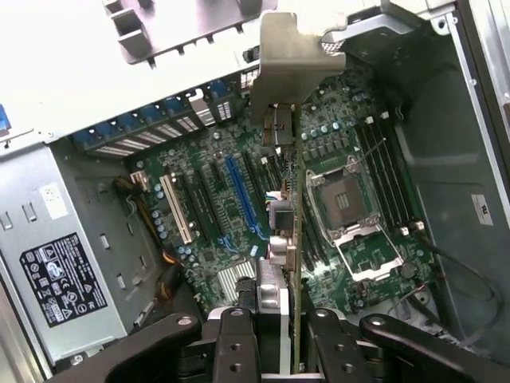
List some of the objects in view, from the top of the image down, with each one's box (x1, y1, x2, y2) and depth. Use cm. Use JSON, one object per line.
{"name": "gray plastic part", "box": [120, 0, 278, 64], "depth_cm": 39.1}
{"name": "metal computer case", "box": [0, 0, 510, 362], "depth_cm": 30.7}
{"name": "gray plastic part", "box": [111, 9, 142, 36], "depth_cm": 35.9}
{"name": "gray plastic part", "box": [118, 30, 151, 57], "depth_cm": 36.9}

